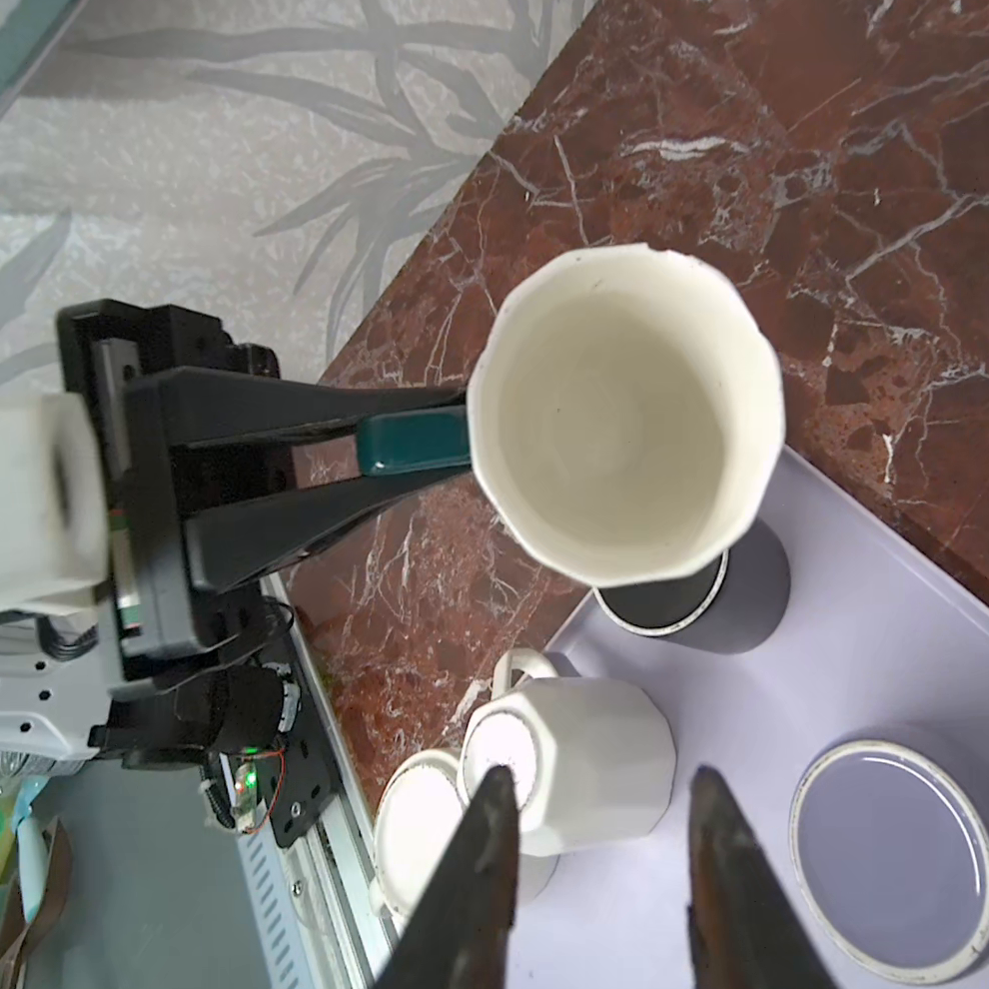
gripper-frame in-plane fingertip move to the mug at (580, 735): left: 0.9 centimetres and down: 19.4 centimetres
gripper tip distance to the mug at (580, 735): 25.6 centimetres
